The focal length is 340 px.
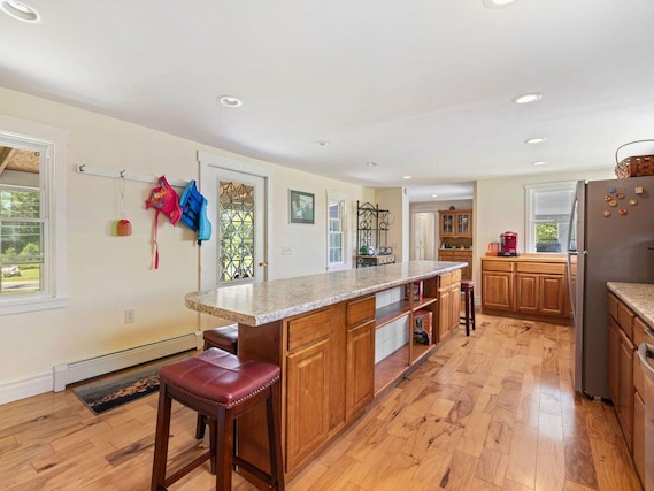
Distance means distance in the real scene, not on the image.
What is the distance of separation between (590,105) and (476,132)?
85 centimetres

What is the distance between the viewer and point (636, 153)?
4.00 meters

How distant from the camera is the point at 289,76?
2.14m

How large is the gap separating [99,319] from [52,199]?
1.04m

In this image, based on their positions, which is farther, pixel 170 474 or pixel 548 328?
pixel 548 328

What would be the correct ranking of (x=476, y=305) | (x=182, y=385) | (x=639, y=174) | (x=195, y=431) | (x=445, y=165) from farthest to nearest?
(x=476, y=305), (x=445, y=165), (x=639, y=174), (x=195, y=431), (x=182, y=385)

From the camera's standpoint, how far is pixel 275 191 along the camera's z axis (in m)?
4.58

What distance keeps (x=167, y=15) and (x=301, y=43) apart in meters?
0.66

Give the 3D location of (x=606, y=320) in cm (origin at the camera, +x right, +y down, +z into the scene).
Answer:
(205, 55, 253)

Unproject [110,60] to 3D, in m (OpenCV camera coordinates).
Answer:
(-1.26, -1.08, 1.91)

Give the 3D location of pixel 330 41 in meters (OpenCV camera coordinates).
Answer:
(0.02, -1.07, 1.77)

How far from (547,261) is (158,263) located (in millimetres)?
5012

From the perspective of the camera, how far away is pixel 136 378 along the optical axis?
110 inches

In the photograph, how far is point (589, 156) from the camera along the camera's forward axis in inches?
165

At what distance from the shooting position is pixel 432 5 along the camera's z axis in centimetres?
149

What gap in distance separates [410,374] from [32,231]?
3.29m

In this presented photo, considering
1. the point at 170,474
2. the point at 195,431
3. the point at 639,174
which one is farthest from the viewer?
the point at 639,174

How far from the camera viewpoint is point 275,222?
456cm

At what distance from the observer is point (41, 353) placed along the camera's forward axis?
8.24 feet

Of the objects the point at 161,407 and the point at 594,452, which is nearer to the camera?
the point at 161,407

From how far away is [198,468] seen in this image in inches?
69.3

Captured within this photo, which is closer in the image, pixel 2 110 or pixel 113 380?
pixel 2 110

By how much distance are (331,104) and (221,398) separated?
7.11ft
